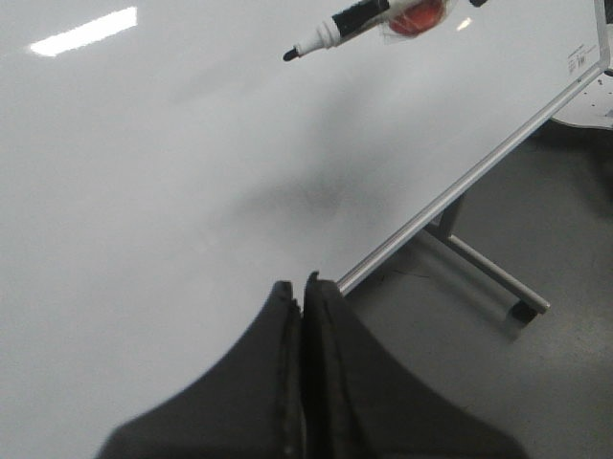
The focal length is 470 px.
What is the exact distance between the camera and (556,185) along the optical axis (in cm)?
166.3

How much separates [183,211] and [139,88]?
0.09 metres

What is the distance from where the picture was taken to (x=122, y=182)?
1.031ft

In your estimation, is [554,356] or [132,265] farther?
[554,356]

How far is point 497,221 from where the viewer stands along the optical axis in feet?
5.13

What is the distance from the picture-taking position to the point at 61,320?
0.31m

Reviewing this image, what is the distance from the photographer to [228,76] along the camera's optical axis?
13.69 inches

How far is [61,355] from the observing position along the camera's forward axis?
31.3 centimetres

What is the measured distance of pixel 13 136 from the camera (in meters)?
0.27

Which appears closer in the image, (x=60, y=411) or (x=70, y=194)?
(x=70, y=194)

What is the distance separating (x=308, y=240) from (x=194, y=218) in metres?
0.11

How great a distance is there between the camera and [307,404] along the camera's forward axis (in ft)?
0.34

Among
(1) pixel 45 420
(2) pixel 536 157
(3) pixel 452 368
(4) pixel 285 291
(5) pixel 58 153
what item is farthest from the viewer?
(2) pixel 536 157

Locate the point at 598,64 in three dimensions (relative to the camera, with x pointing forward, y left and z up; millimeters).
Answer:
(661, -406, 201)

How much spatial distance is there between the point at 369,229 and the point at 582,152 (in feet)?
5.33

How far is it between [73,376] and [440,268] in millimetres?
1277

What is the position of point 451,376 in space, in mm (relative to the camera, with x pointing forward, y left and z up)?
(1248, -381, -444)

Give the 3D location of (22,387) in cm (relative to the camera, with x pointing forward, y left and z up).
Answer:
(30.2, 18.2, -11.5)

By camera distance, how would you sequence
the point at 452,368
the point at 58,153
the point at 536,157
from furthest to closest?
the point at 536,157, the point at 452,368, the point at 58,153

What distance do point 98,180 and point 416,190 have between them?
31.3cm

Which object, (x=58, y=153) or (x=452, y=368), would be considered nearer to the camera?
(x=58, y=153)

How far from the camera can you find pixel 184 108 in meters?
0.33

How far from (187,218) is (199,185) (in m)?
0.03
